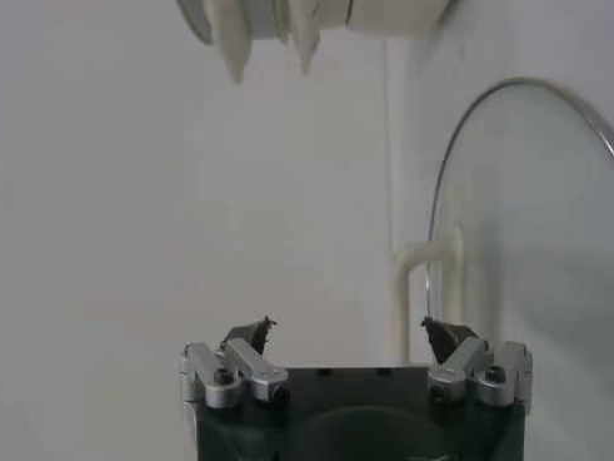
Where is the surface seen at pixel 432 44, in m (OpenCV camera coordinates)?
(0.125, -0.184, 0.402)

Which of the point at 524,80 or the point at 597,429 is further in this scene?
the point at 524,80

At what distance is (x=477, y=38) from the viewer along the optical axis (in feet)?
0.976

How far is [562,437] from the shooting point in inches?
7.87

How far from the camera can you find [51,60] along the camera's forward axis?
1.984ft

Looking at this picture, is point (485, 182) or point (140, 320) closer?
point (485, 182)

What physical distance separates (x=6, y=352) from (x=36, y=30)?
1.543ft

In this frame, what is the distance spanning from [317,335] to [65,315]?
38.1cm

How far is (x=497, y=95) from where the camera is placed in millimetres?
264

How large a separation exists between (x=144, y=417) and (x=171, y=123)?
1.488ft

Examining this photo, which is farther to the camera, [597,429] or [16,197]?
[16,197]

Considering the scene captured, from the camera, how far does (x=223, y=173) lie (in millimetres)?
631

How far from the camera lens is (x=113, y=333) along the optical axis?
63.7 cm

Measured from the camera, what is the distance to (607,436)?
6.64 inches

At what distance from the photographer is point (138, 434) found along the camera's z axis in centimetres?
64.8

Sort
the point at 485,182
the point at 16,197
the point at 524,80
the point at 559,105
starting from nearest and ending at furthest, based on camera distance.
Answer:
the point at 559,105 < the point at 524,80 < the point at 485,182 < the point at 16,197

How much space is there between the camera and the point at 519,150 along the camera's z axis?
0.778ft

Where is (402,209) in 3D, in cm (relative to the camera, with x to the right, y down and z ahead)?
(13.0, -2.8, 55.7)

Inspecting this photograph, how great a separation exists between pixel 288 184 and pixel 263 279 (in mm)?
152

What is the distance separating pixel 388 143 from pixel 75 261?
19.83 inches

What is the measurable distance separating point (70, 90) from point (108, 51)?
7.8cm

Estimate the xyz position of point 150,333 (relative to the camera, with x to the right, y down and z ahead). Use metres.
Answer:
(-0.239, 0.158, 0.641)

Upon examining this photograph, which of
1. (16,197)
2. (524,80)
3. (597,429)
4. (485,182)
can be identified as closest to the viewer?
(597,429)
